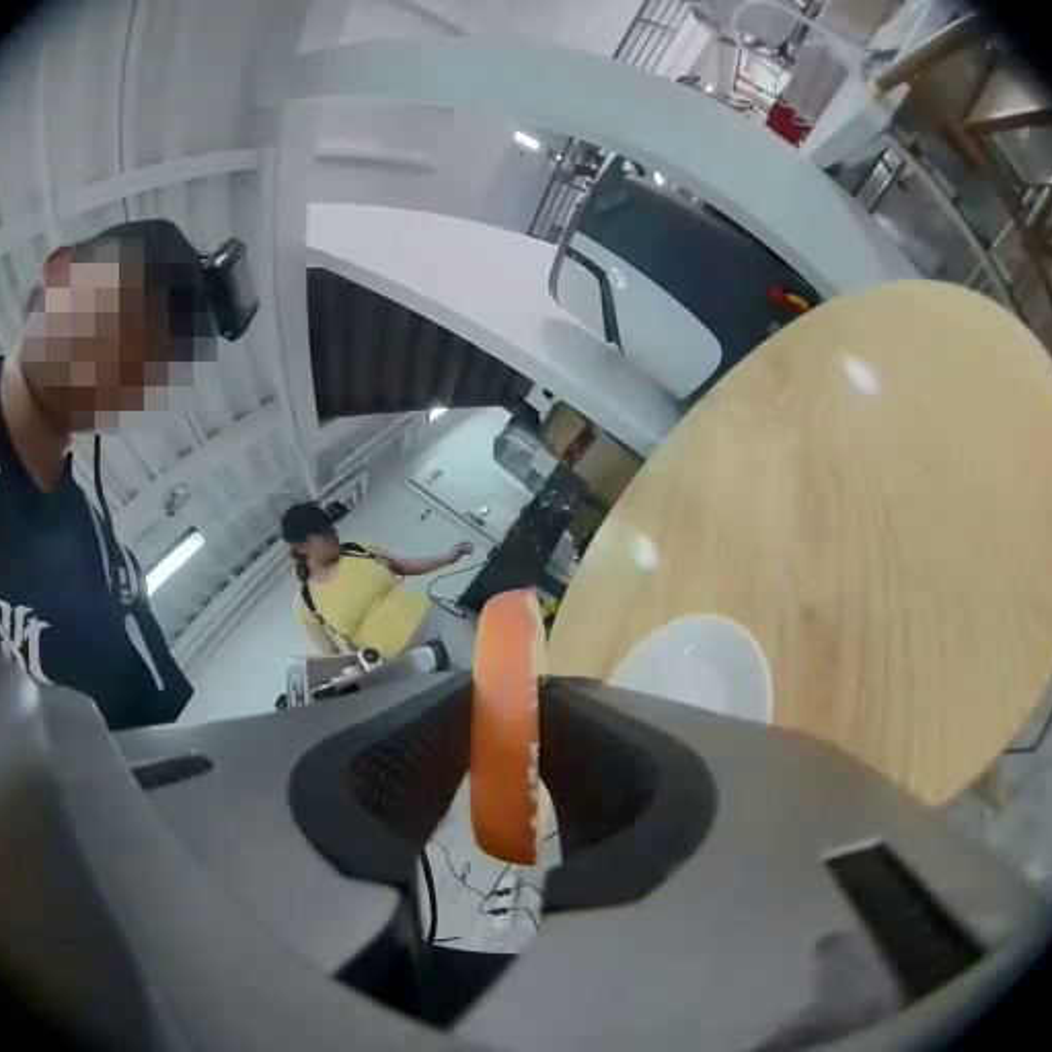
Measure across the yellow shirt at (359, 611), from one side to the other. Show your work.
Physical span: about 25.3 cm
Edge pixels: (343, 634), (390, 571)
Apparent span = sqrt((390 - 343)^2 + (634 - 571)^2) = 79 px
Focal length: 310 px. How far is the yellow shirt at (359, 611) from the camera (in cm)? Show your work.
Depth = focal length * physical span / apparent span = 310 * 25.3 / 79 = 99.3 cm
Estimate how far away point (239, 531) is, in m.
2.046
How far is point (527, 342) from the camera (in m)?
0.990
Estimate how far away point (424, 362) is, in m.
2.095
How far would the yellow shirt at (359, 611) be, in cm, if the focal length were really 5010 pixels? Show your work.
Depth = focal length * physical span / apparent span = 5010 * 25.3 / 79 = 1604.5 cm
